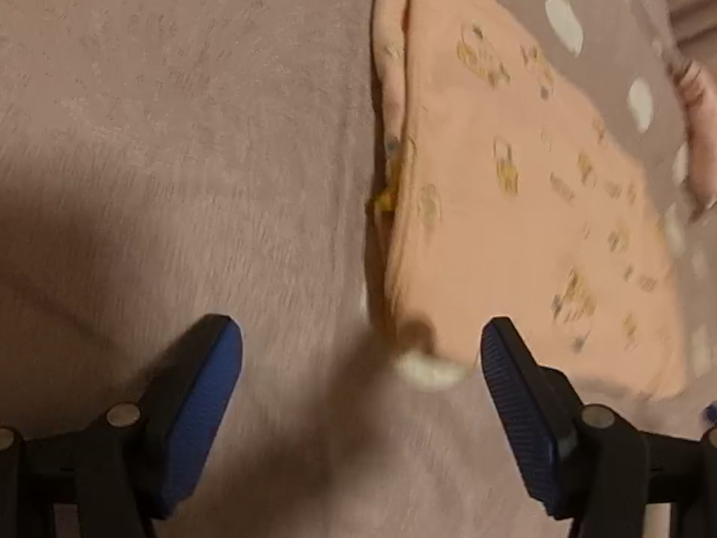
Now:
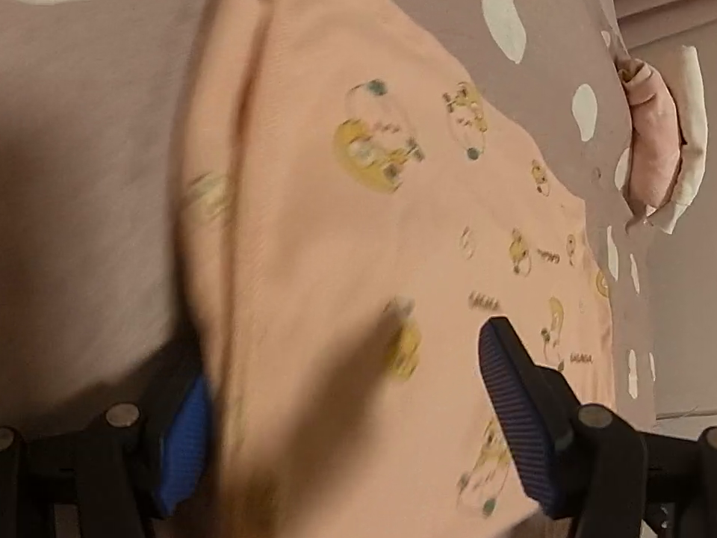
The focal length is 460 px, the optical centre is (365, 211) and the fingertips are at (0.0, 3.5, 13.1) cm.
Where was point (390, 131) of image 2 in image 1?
[487, 58]
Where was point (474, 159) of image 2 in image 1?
[546, 99]
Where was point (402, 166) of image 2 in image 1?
[497, 78]
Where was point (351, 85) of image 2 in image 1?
[463, 24]
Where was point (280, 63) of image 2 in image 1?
out of view
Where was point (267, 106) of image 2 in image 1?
[421, 19]
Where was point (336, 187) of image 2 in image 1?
[460, 77]
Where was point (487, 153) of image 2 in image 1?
[555, 100]
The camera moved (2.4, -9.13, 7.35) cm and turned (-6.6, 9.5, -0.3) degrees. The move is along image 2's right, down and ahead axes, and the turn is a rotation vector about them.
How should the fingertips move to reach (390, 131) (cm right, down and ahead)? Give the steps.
Same point in image 1: (487, 58)
Lens distortion: too large to triangulate
Depth: about 18.4 cm
Right of the camera = (x - centre x) * depth / focal length = (390 - 365) * 18.4 / 460 = 1.0 cm
Down from the camera = (y - centre y) * depth / focal length = (131 - 211) * 18.4 / 460 = -3.2 cm
Offset = (right, down, depth) - fingertips = (1.0, -3.2, 18.4) - (0.0, 3.5, 13.1) = (1.0, -6.7, 5.3) cm
If I closed now, would that point be between the fingertips? no
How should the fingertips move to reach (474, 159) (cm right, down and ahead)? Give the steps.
Same point in image 1: (546, 99)
Lens distortion: too large to triangulate
Depth: about 23.7 cm
Right of the camera = (x - centre x) * depth / focal length = (474 - 365) * 23.7 / 460 = 5.6 cm
Down from the camera = (y - centre y) * depth / focal length = (159 - 211) * 23.7 / 460 = -2.7 cm
Offset = (right, down, depth) - fingertips = (5.6, -2.7, 23.7) - (0.0, 3.5, 13.1) = (5.6, -6.2, 10.6) cm
If I closed now, would that point be between the fingertips? no
